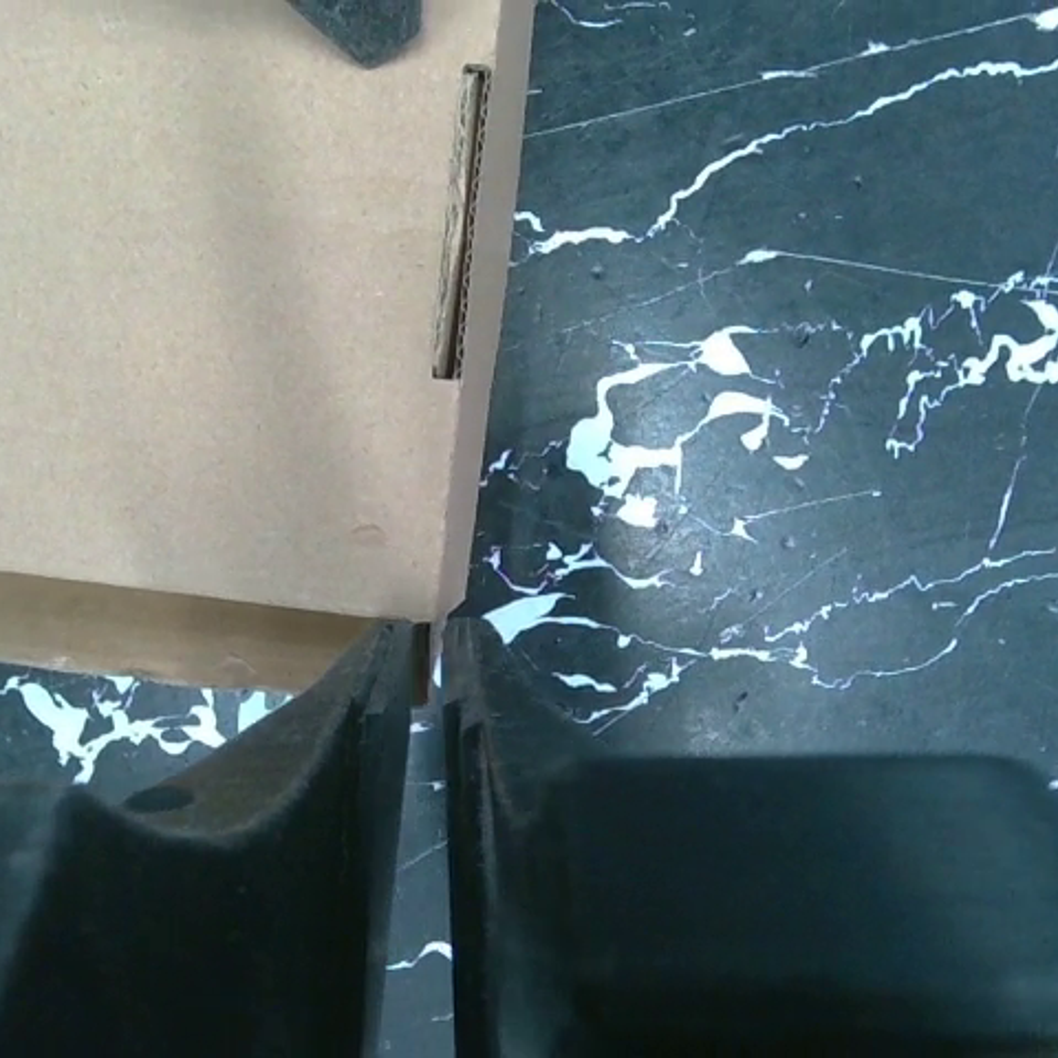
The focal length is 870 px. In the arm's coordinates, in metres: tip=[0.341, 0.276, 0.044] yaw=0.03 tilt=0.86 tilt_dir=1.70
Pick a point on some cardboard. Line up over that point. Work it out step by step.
Cardboard: pixel (131, 274)
Where the gripper would land: (421, 634)
Gap right in the picture ~ -0.046 m
Gap up in the picture ~ 0.060 m
Picture right, in the arm's axes = (cos(yaw), sin(yaw)) = (cos(0.03), sin(0.03)) = (1.000, 0.030)
Picture up, in the arm's axes = (-sin(yaw), cos(yaw)) = (-0.030, 1.000)
Move = gap right * picture right + gap up * picture up = -0.046 * (1.000, 0.030) + 0.060 * (-0.030, 1.000) = (-0.048, 0.059) m
Goal = tip + move = (0.341, 0.276) + (-0.048, 0.059) = (0.293, 0.335) m
Length of the move = sqrt((-0.048)**2 + 0.059**2) = 0.076 m
Lined up before moving (within 0.02 m)? 0.076 >= 0.02, so no
